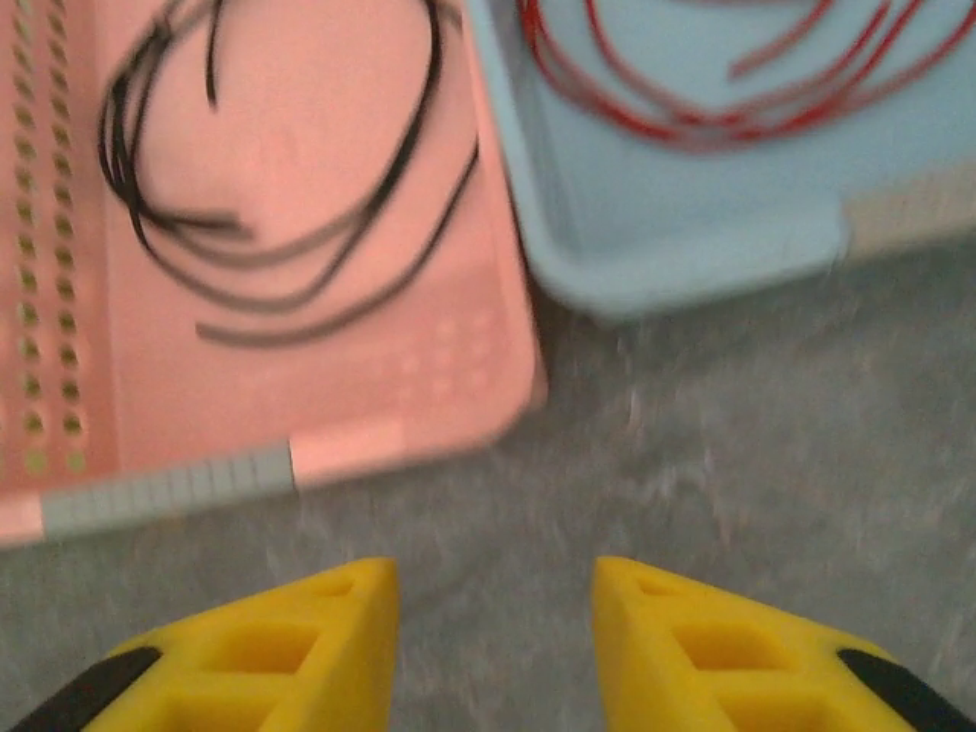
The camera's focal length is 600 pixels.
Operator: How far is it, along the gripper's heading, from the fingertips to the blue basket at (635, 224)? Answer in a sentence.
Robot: I'd say 0.147 m.
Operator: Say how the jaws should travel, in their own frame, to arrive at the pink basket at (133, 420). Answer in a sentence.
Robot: You'd move 0.159 m left, 0.064 m down and 0.153 m forward.
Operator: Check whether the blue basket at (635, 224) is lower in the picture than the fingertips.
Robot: No.
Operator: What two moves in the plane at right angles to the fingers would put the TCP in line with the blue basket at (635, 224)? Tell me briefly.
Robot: About 0.051 m right and 0.022 m up.
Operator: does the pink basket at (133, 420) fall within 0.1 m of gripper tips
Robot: No
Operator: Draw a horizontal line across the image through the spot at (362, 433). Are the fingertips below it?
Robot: Yes.
